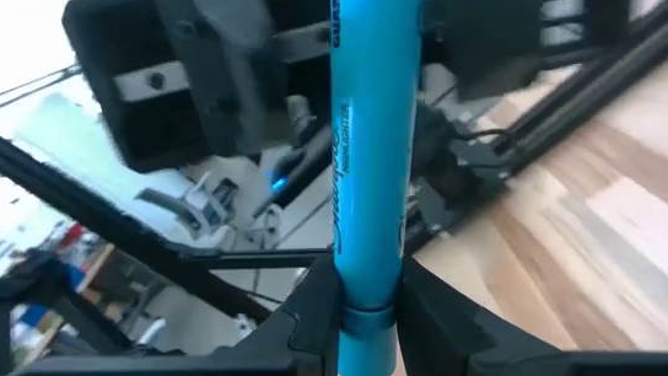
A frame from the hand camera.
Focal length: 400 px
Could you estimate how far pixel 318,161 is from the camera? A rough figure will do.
~100 cm.

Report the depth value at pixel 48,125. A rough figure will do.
~361 cm.

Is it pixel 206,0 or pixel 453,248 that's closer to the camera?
Pixel 206,0.

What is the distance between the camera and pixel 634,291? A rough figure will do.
~32 cm.

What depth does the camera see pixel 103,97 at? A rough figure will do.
~13 cm.

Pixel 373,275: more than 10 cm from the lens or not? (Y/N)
N.

